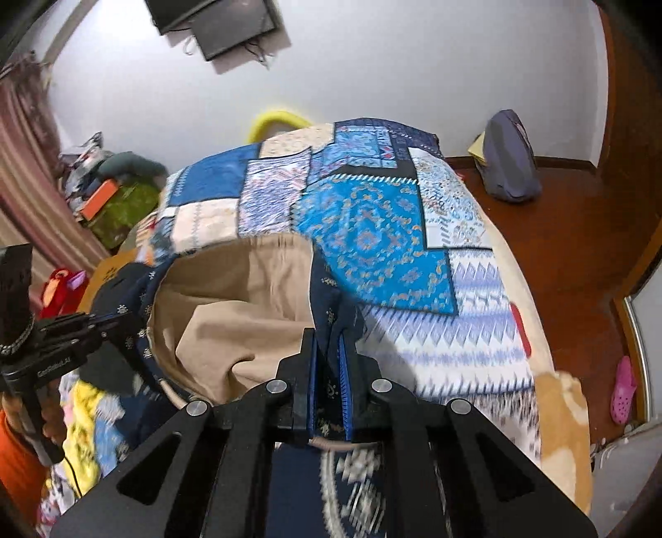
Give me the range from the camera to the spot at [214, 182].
~569 mm.
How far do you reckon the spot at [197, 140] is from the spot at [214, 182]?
~960 mm.
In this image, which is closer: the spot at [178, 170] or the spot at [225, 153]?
The spot at [225, 153].
